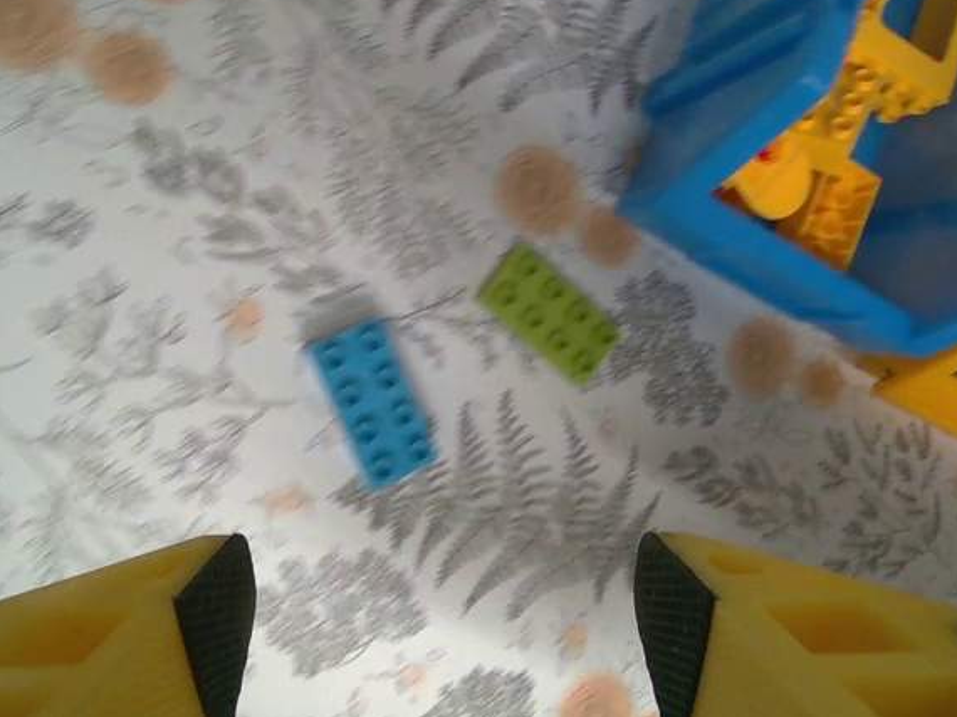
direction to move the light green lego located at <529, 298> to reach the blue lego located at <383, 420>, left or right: left
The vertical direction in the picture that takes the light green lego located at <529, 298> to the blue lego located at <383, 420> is down.
